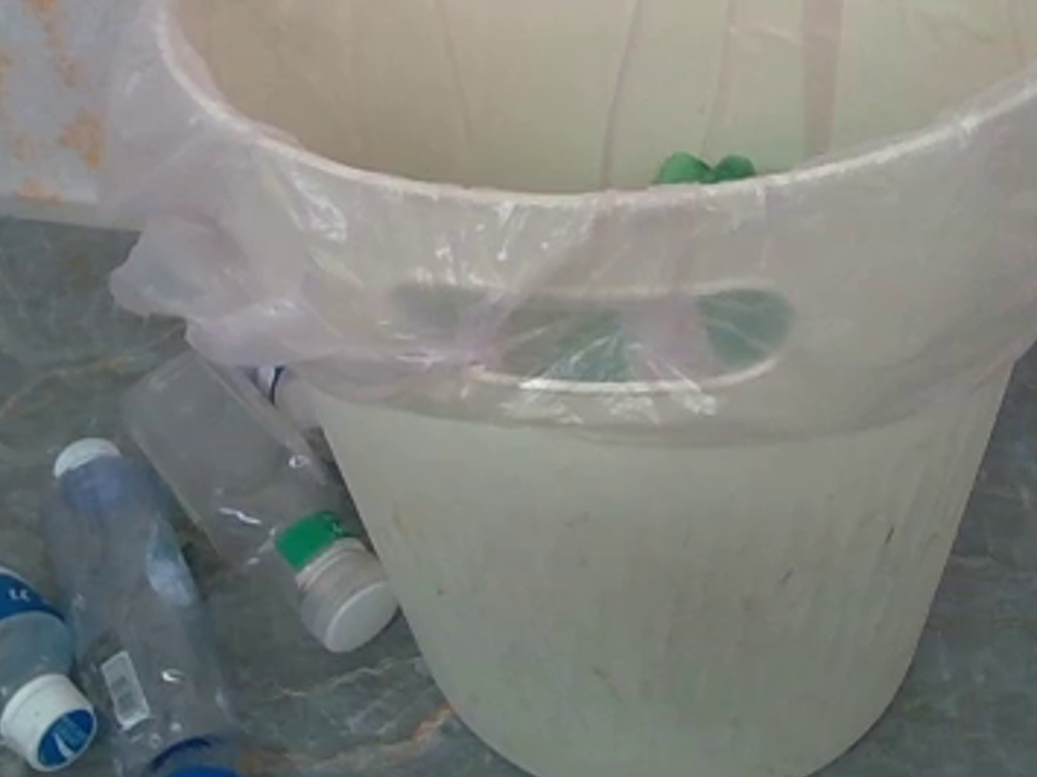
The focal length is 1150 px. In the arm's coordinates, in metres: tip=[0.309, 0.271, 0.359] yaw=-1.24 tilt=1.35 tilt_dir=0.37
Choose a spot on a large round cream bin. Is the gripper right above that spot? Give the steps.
Large round cream bin: at (690, 582)
Where the gripper would land: below the image
Error right in the image: about 0.025 m
Error up in the image: about 0.141 m
Image right, in the arm's axes = (cos(yaw), sin(yaw)) = (cos(-1.24), sin(-1.24)) = (0.325, -0.946)
Image up, in the arm's axes = (-sin(yaw), cos(yaw)) = (0.946, 0.325)
Move = error right * image right + error up * image up = 0.025 * (0.325, -0.946) + 0.141 * (0.946, 0.325) = (0.142, 0.022) m
Goal = tip + move = (0.309, 0.271) + (0.142, 0.022) = (0.451, 0.293) m
Distance to move = sqrt(0.142^2 + 0.022^2) = 0.144 m
Lined up (within 0.02 m)? 0.144 >= 0.02, so no
